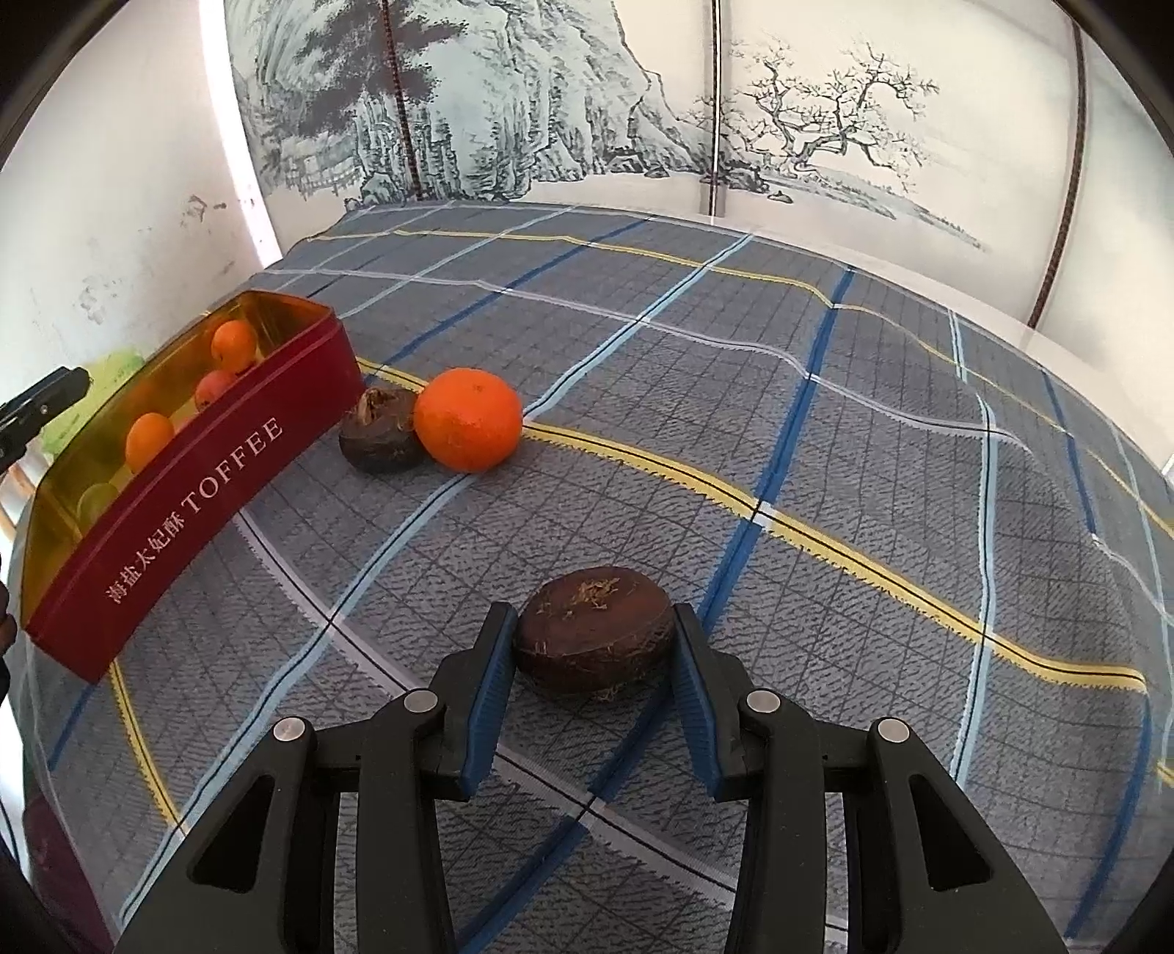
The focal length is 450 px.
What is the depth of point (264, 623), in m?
0.131
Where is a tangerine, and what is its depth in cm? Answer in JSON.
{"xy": [234, 343], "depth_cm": 23.0}
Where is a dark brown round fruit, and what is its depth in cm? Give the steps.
Pixel: (596, 627)
Opposite edges: (515, 633), (673, 626)
Size in the image = √((673 - 515)² + (633 - 626)²) = 158 px
Physical size ≈ 3.8 cm
Distance from the camera = focal length · physical size / size in the image = 450 · 3.8 / 158 = 10.8 cm
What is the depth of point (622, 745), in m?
0.107
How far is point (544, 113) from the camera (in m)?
0.471
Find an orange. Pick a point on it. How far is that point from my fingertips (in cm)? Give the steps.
Where the fingertips would meet: at (592, 621), depth ≈ 12.9 cm
Orange: at (467, 415), depth ≈ 15.3 cm
Forward = object depth - fingertip depth = 15.3 - 12.9 = 2.4 cm
Right of the fingertips ≈ -4.4 cm
Down from the fingertips ≈ -6.5 cm
Total distance = √(forward² + right² + down²) = √(2.4² + (-4.4)² + (-6.5)²) = 8.2 cm
